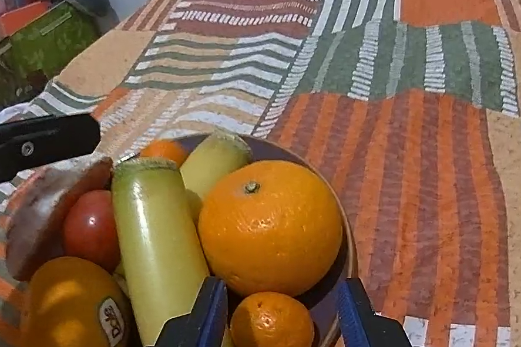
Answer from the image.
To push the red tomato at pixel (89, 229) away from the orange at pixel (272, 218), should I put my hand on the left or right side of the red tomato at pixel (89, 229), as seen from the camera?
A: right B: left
A
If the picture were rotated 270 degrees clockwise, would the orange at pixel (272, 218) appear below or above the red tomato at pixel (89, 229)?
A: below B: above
B
